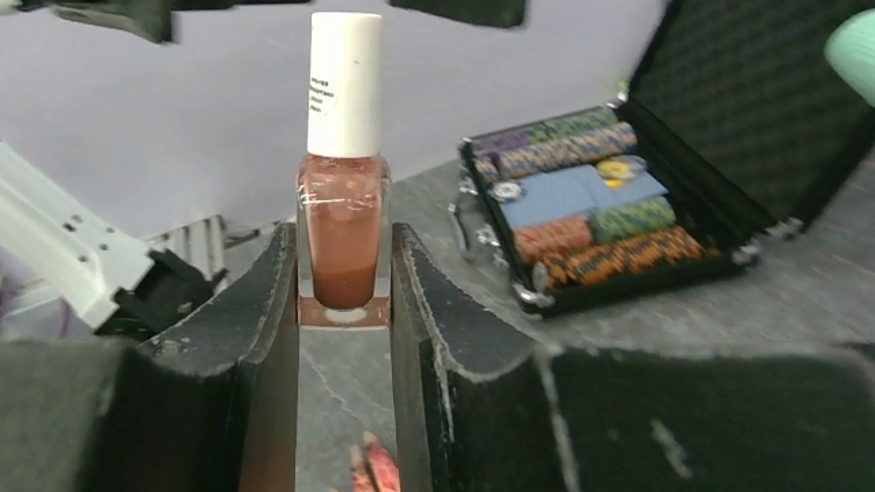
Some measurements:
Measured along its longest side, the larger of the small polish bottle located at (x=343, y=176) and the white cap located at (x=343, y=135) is the small polish bottle.
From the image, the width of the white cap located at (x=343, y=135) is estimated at 0.015 meters.
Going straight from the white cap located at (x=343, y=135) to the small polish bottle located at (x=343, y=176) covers 0.009 meters.
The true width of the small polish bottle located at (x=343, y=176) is 0.019 meters.
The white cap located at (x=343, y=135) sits 0.126 meters from the camera.
